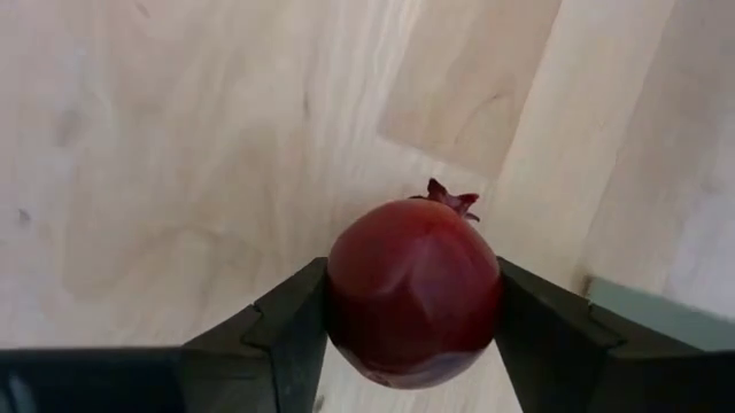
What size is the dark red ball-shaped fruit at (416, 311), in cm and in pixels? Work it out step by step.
Actual size ≈ 4.4 cm
Edges: (385, 205), (438, 383)
Apparent size = √((438 - 385)² + (383 - 205)²) = 186 px
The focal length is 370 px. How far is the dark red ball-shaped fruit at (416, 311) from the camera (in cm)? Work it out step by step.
Depth = focal length · actual size / apparent size = 370 · 4.4 / 186 = 8.8 cm
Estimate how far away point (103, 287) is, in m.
0.108
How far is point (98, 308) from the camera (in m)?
0.109
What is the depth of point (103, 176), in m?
0.105
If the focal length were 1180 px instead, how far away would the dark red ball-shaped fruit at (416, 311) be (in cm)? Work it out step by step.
Depth = focal length · actual size / apparent size = 1180 · 4.4 / 186 = 27.9 cm
